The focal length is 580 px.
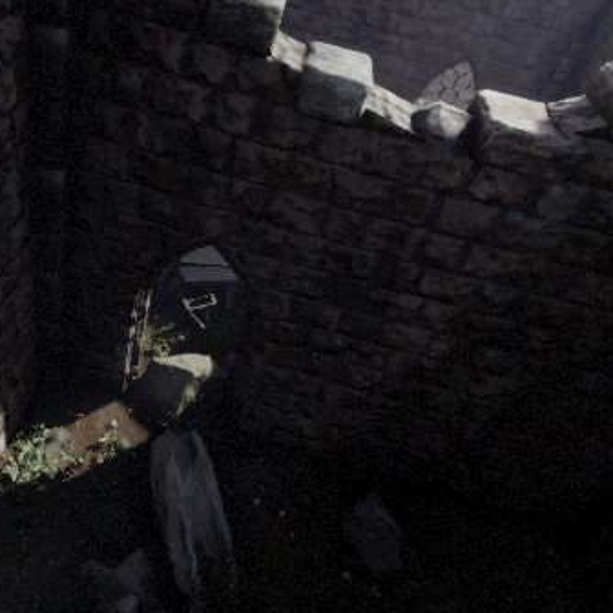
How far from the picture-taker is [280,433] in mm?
9560

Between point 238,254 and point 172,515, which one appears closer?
point 238,254

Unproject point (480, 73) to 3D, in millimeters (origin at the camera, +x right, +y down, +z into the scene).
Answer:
(4115, -5712, 14655)

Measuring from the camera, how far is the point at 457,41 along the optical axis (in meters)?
14.1

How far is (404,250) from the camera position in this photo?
22.8ft

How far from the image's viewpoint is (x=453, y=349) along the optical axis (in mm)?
7946

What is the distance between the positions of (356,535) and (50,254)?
598 cm

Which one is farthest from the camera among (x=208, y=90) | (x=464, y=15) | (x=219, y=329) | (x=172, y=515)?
(x=464, y=15)

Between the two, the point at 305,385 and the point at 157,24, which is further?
the point at 305,385

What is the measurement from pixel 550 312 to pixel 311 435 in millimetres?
3953

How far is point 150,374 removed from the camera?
9628 millimetres

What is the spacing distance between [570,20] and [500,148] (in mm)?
10022

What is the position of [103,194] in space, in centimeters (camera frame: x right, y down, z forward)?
(-248, -136, 668)

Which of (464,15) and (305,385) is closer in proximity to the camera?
(305,385)

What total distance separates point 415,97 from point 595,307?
30.9 ft

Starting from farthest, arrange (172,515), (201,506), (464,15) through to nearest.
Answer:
(464,15) > (201,506) > (172,515)

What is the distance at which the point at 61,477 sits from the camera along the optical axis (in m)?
8.01

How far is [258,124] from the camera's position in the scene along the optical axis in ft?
19.6

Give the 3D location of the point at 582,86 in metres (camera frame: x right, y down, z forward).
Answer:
(5.93, -4.91, 13.68)

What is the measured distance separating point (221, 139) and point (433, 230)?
254 centimetres

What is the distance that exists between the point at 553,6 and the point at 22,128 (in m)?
12.6

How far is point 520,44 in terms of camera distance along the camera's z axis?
14.1 m

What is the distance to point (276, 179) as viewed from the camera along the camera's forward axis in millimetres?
6383
